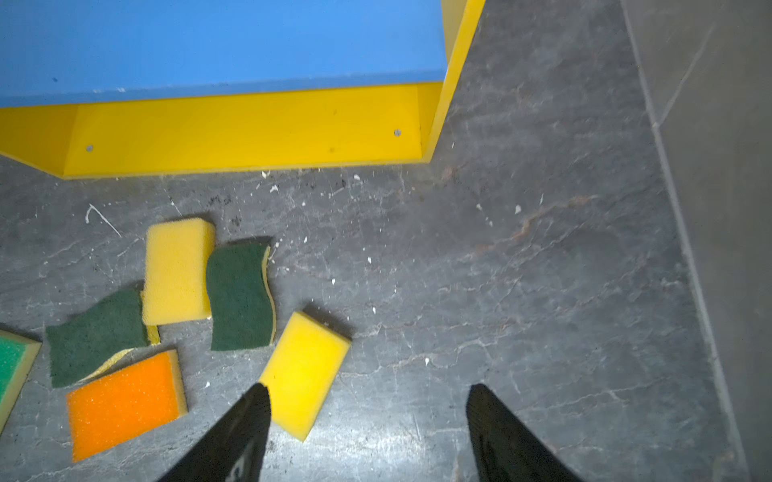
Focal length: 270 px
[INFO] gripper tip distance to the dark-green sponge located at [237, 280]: 26.4 cm
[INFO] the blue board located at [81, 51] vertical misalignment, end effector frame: up: 12.2 cm
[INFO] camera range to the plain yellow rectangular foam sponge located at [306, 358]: 28.6 cm
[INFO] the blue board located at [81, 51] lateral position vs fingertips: left: 25.3 cm
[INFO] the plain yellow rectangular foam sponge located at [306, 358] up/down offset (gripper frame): down: 14.5 cm
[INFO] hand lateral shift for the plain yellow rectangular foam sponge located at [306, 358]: left: 6.3 cm
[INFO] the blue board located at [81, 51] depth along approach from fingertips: 22.9 cm
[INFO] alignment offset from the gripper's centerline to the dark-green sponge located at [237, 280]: left: 14.8 cm, down: 9.0 cm
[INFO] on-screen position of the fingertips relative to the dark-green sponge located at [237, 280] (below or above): below
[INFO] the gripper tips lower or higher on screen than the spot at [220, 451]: higher
